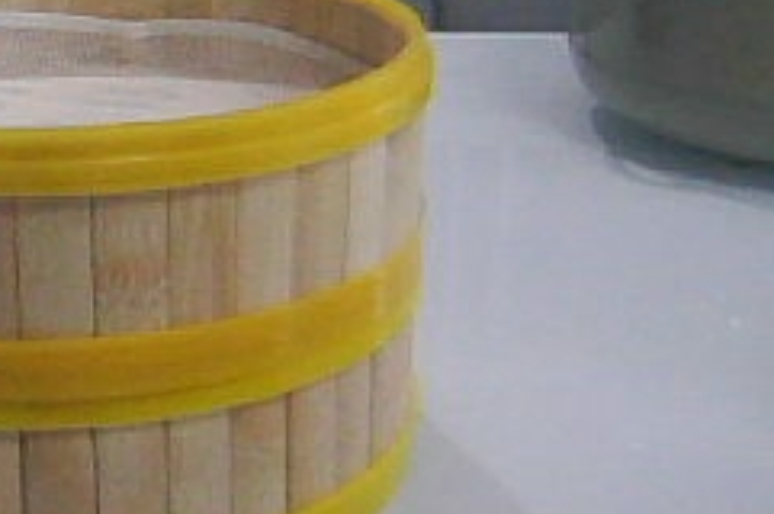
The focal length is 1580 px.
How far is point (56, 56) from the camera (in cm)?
55.7
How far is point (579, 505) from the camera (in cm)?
45.7
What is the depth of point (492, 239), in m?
0.650
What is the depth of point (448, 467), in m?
0.477
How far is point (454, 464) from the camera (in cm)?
47.9
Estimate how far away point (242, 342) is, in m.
0.385
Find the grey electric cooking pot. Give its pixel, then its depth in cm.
(749, 17), 66.5 cm
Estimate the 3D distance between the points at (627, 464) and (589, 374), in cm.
6.2
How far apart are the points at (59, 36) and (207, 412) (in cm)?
21.5
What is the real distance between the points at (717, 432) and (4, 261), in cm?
25.5
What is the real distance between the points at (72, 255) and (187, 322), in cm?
3.3
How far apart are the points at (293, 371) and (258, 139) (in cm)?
6.3
